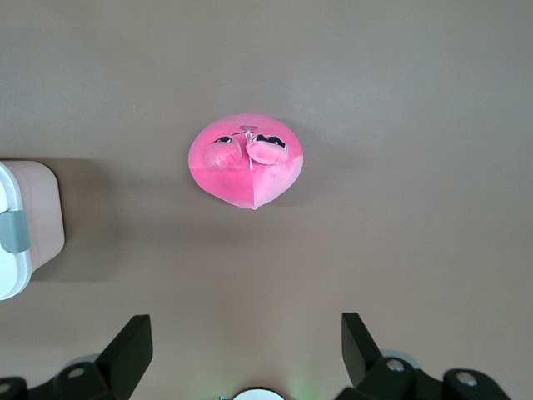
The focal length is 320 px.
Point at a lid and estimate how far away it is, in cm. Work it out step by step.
Position in the image: (15, 264)
Edge pixels: (15, 178), (15, 294)
Size in pixels = 294 - 178 = 116 px
Real size: about 18.7 cm
Distance from the camera = focal length * real size / size in pixels = 320 * 18.7 / 116 = 51.6 cm
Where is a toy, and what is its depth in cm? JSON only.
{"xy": [246, 156], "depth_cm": 44.8}
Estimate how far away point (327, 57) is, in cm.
56.1
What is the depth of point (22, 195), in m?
0.505
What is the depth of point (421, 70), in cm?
56.1
